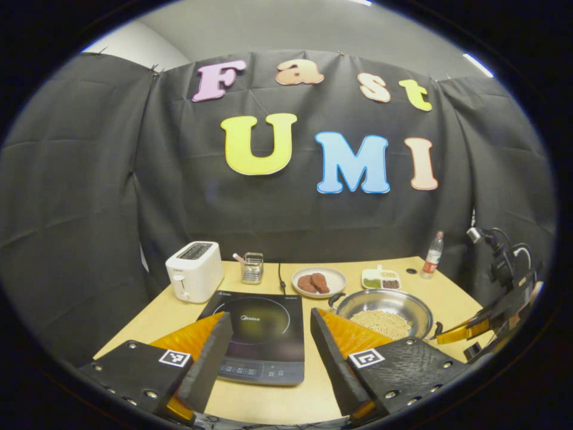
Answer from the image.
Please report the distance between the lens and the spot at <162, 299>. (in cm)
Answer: 52.2
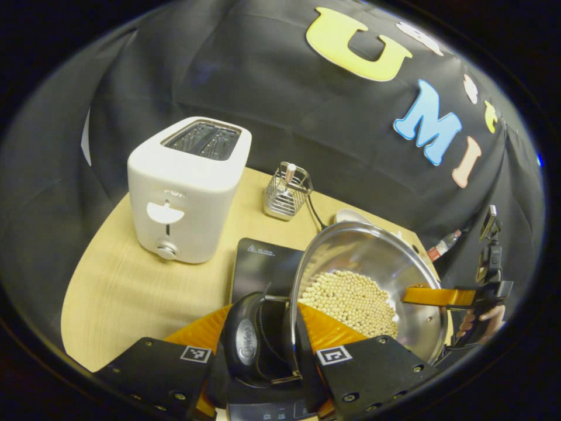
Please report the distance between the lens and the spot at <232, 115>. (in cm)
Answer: 43.6
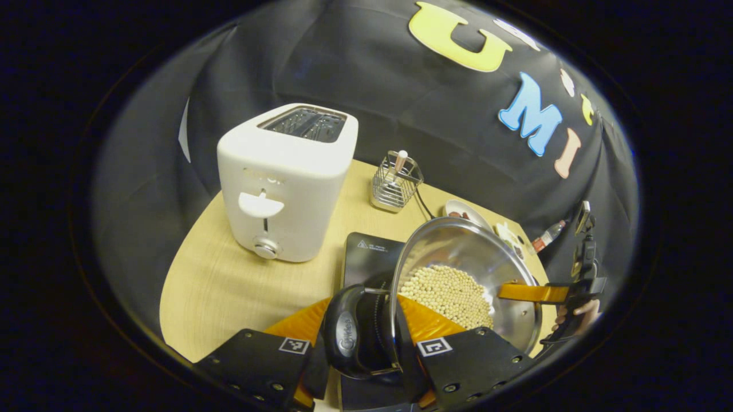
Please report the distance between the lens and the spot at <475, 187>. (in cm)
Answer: 61.2
